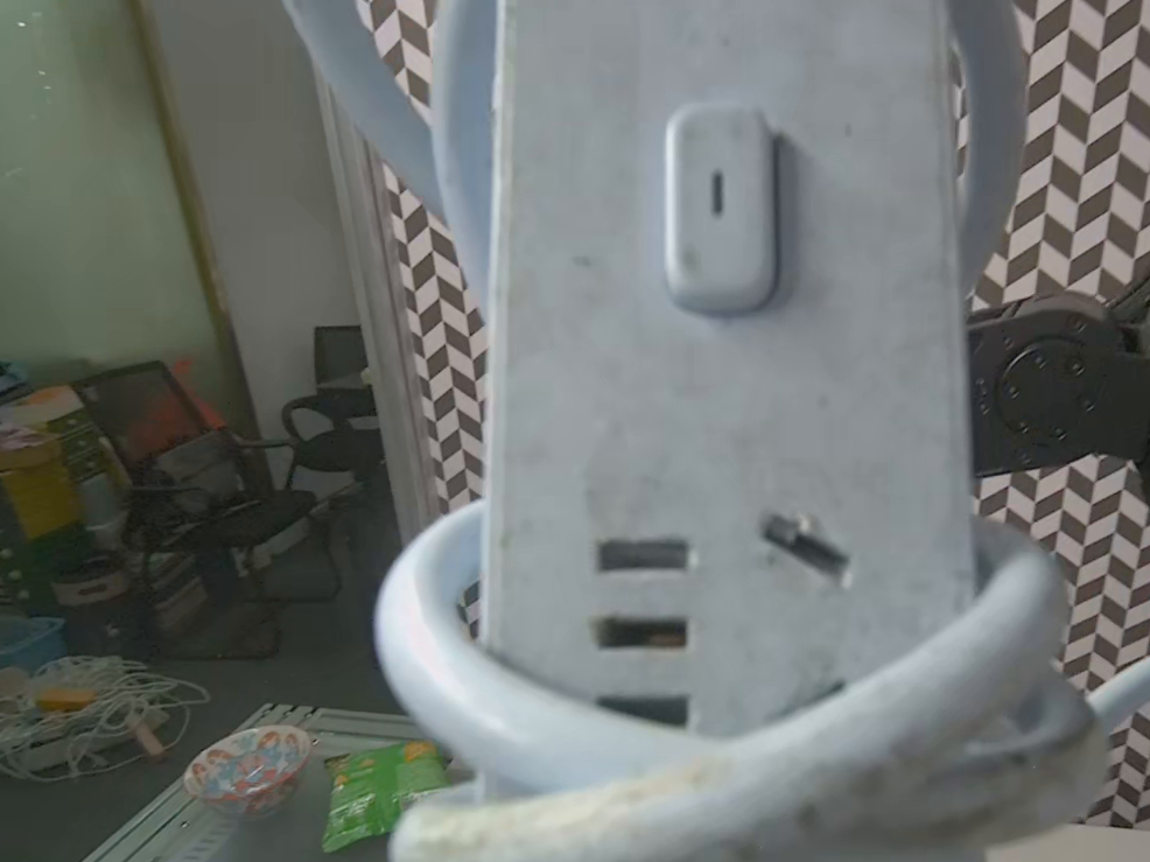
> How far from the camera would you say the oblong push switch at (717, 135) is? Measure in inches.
2.8
